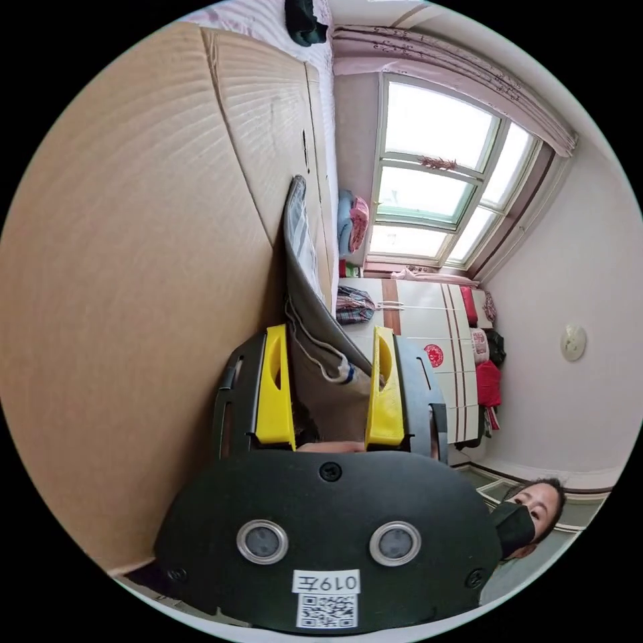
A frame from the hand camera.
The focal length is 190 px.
The photo places the spot at pixel (420, 263) at a depth of 11.5 ft.
The depth of the spot at pixel (487, 270) is 9.1 ft.
Of the spot at pixel (183, 222) and the spot at pixel (478, 345), the one nearer the lens is the spot at pixel (183, 222).
The estimated distance from the spot at pixel (420, 263) to the spot at pixel (463, 317) is 4.6 ft.
The distance between the lens and the spot at pixel (463, 317) is 9.5 ft.
The real-world distance between the spot at pixel (478, 345) and the spot at pixel (437, 181) is approximately 9.2 ft.
The estimated depth of the spot at pixel (437, 181) from the camera is 6.4 ft.
